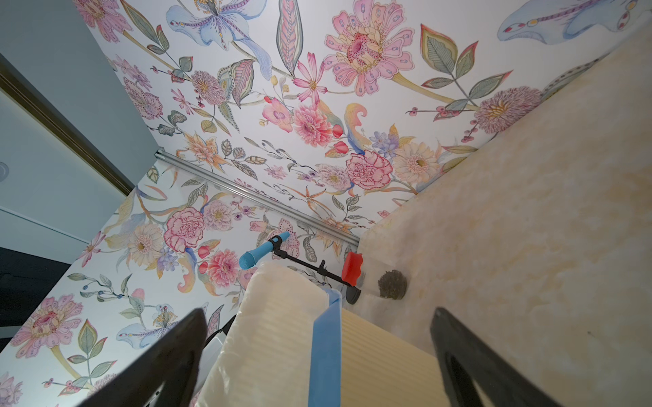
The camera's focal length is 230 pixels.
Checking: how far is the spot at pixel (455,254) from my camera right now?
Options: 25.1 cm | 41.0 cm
41.0 cm

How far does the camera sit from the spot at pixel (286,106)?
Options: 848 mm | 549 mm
549 mm

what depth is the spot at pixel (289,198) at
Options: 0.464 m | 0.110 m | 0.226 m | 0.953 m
0.953 m

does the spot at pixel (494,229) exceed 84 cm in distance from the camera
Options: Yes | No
No

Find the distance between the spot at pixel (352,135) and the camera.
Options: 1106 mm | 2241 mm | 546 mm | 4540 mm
546 mm

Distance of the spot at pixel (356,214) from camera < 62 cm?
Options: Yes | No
No

